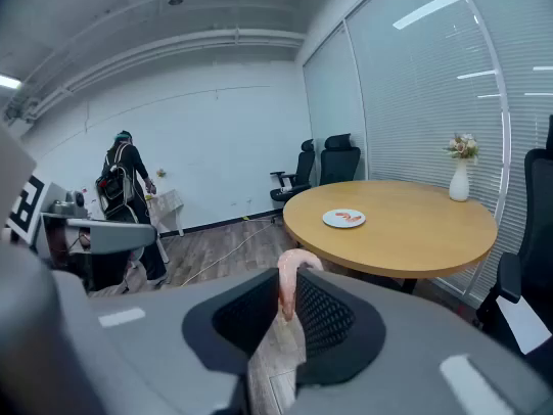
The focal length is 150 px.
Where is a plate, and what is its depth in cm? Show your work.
Pixel: (343, 219)
Endpoints: (322, 218), (365, 218)
Span in pixels = 365 − 322 = 43 px
Real span ≈ 15.2 cm
Distance from the camera = focal length × real span ÷ span in pixels = 150 × 15.2 ÷ 43 = 53.0 cm
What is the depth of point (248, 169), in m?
2.24
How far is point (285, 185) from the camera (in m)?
2.41
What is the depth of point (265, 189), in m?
2.37
